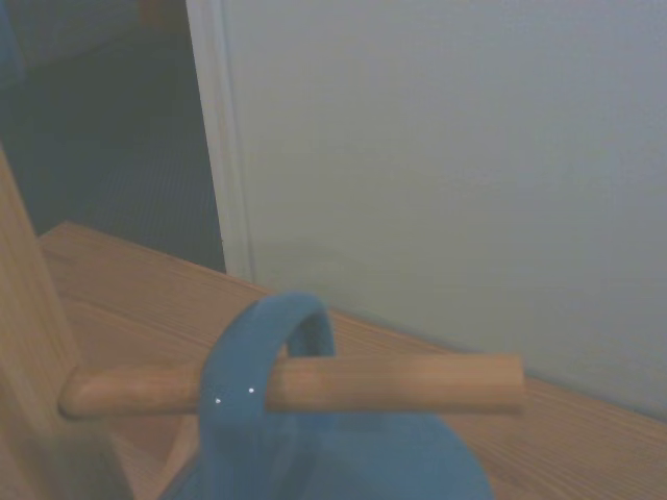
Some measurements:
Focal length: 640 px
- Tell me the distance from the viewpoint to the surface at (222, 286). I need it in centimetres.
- The surface at (222, 286) lies at roughly 50.7 centimetres from the camera.
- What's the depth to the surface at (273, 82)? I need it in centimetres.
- In this image, the depth of the surface at (273, 82) is roughly 76.3 centimetres.
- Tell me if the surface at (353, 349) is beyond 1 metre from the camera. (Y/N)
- N.
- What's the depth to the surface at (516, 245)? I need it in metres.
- From the lens, the surface at (516, 245) is about 0.705 metres away.
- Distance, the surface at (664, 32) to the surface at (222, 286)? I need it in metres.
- The 3D distance between the surface at (664, 32) and the surface at (222, 286) comes to 0.415 metres.
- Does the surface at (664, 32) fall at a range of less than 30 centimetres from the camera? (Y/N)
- N.
